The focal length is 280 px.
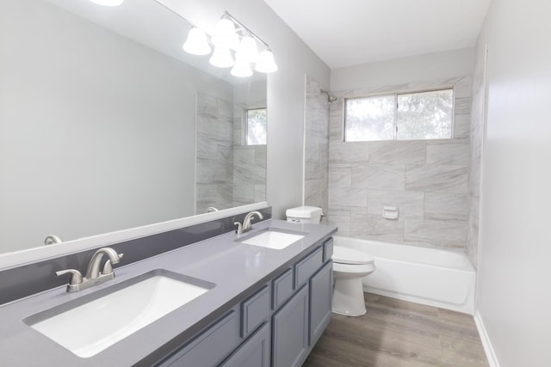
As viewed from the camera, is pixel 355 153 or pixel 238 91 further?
pixel 355 153

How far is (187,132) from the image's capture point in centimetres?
162

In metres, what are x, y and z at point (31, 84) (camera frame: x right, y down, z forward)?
(-0.83, -0.34, 0.97)

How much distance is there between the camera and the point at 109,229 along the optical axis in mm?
1211

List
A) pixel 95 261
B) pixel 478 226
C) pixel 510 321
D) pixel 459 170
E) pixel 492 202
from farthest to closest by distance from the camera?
1. pixel 459 170
2. pixel 478 226
3. pixel 492 202
4. pixel 510 321
5. pixel 95 261

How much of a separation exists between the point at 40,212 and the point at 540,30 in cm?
214

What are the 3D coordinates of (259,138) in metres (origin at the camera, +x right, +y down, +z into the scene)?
(-0.13, -0.36, 2.27)

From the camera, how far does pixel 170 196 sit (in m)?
1.53

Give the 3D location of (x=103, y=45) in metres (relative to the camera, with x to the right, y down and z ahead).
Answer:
(-0.71, -0.57, 1.17)

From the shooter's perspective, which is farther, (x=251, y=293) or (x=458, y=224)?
(x=458, y=224)

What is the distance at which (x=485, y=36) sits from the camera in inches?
94.2

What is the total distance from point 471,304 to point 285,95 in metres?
2.51

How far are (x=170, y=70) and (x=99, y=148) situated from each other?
0.60 metres

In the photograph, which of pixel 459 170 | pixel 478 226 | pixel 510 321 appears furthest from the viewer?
pixel 459 170

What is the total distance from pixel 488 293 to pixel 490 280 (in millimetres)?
137

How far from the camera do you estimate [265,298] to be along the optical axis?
1.19m

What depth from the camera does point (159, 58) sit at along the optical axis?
57.5 inches

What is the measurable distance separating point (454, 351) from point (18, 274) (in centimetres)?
252

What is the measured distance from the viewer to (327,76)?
3.63m

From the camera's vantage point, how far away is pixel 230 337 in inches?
38.6

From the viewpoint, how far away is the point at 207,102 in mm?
1791

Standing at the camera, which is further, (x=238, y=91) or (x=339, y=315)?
(x=339, y=315)

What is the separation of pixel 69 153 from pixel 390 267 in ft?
9.14
